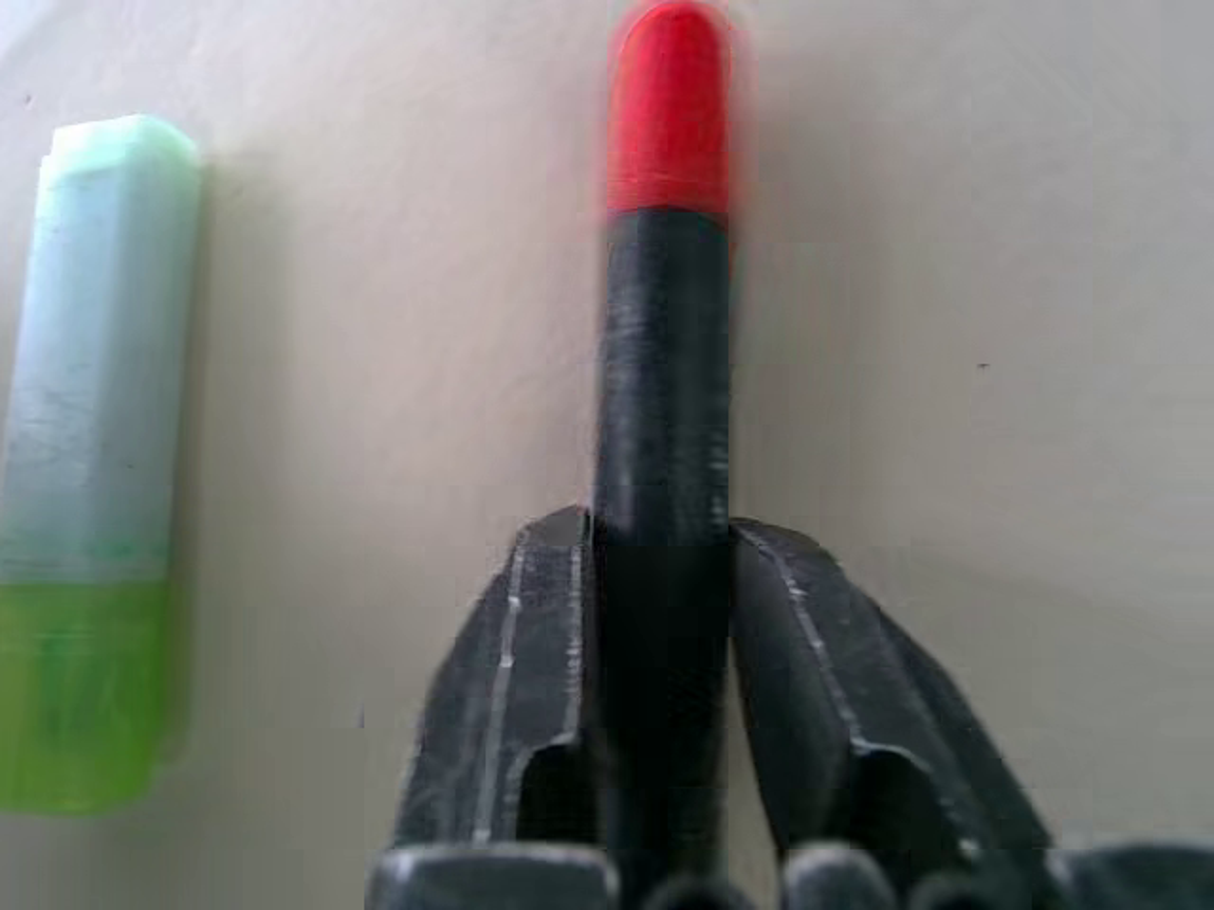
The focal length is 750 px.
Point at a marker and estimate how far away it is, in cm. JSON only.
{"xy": [664, 406], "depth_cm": 9.2}
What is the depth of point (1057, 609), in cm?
9.5
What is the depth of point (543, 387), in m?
0.113
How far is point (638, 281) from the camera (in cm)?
9.5
